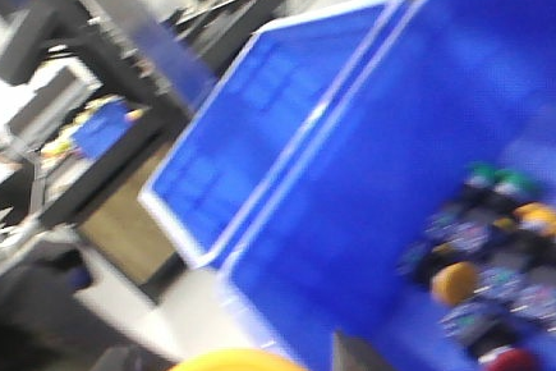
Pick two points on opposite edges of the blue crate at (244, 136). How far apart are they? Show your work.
Physical size ~ 32.3 cm
Edges: (173, 238), (341, 7)
Size in pixels = sqrt((341 - 173)**2 + (238 - 7)**2) = 286 px
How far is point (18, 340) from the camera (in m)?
0.18
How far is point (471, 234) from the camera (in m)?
0.52
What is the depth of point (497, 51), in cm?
55.3
